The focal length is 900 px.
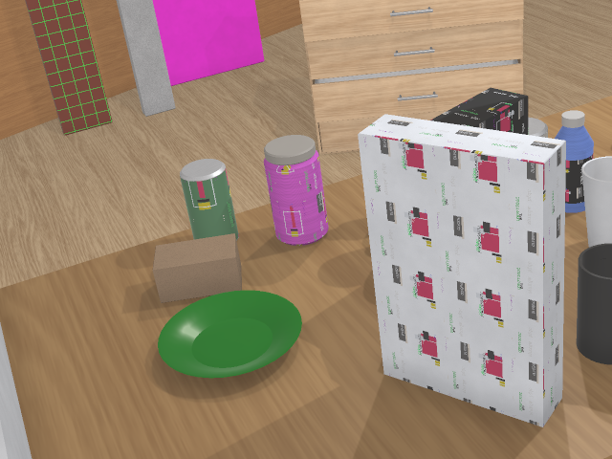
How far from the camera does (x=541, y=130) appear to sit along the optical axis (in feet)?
4.14

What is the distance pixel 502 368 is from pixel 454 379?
6.5cm

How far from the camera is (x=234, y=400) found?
39.78 inches

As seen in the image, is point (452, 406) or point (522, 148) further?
point (452, 406)

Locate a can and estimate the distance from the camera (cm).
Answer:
[208, 199], 126.1 cm

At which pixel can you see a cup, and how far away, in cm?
[610,198], 111.5 cm

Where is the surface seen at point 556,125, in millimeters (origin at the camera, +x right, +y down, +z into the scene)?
(426, -177, 1529)

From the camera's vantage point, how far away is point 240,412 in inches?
39.01

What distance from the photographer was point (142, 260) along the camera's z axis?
1.31 metres

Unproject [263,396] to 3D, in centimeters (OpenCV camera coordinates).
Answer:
(-4.8, 18.8, 101.0)

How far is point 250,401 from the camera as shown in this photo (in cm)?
100.6

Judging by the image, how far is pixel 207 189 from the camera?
125.4cm

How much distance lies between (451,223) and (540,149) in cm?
11.4

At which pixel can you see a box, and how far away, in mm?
(469,260), 863 mm

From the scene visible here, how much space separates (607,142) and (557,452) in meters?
0.72

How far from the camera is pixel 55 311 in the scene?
1222 mm

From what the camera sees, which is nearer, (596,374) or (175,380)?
(596,374)

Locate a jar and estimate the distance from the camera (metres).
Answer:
(295,189), 1.239 metres

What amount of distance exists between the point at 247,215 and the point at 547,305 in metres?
0.64

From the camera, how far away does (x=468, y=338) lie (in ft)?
2.99
